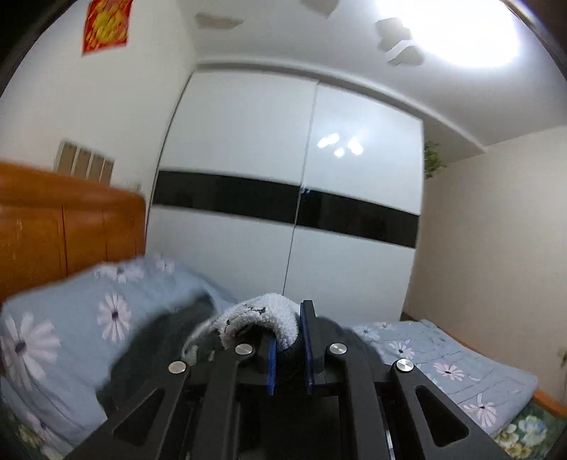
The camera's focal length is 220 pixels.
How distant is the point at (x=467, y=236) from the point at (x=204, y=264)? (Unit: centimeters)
281 centimeters
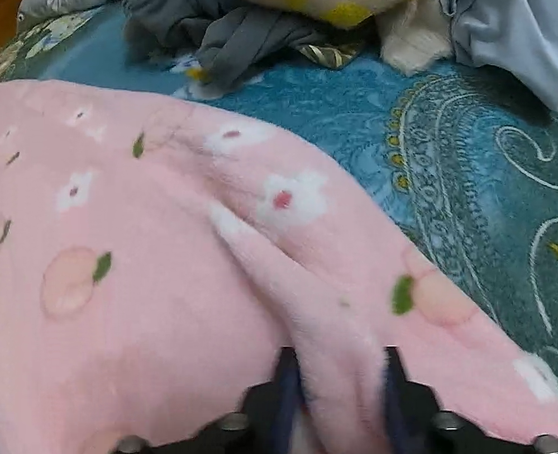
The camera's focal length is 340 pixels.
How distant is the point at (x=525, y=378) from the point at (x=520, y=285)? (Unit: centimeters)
6 centimeters
